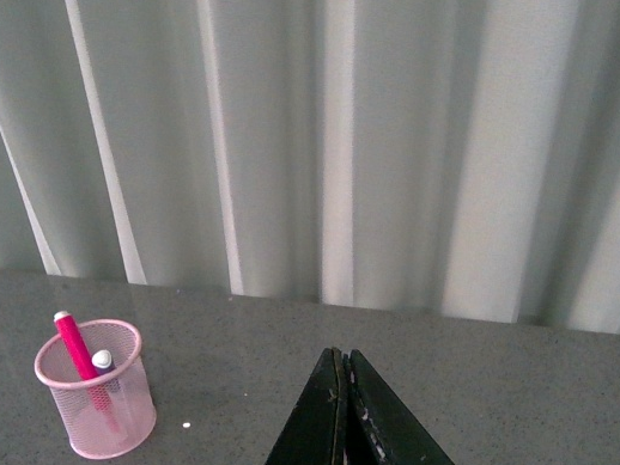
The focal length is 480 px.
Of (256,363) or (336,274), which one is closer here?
(256,363)

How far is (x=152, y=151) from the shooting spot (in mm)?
611

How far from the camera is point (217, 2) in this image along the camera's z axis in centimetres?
48.9

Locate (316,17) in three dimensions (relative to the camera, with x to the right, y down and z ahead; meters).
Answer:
(0.007, -0.232, 0.524)

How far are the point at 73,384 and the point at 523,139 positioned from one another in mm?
487

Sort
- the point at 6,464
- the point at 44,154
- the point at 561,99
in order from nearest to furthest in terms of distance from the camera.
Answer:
the point at 6,464 < the point at 561,99 < the point at 44,154

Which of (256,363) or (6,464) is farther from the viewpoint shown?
(256,363)

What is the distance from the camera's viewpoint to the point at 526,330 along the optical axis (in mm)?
603

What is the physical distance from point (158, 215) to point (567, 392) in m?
0.540

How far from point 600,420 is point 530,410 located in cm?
6.4

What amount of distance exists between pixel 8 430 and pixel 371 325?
1.380ft

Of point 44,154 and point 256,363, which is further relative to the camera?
point 44,154

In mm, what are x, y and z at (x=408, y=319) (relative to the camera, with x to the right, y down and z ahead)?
(129, 115, 626)

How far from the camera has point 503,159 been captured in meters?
0.526

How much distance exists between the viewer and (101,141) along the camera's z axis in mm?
581

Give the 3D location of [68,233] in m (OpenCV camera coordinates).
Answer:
(-0.361, 0.002, 0.697)

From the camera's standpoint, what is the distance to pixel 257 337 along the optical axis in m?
0.590

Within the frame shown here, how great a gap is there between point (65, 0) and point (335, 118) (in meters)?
0.342

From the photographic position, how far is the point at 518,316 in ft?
2.100

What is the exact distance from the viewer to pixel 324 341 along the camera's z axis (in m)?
0.583

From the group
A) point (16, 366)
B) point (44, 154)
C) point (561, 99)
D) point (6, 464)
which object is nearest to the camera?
point (6, 464)

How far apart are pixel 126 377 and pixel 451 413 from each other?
0.317 meters

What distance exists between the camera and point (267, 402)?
1.603 ft
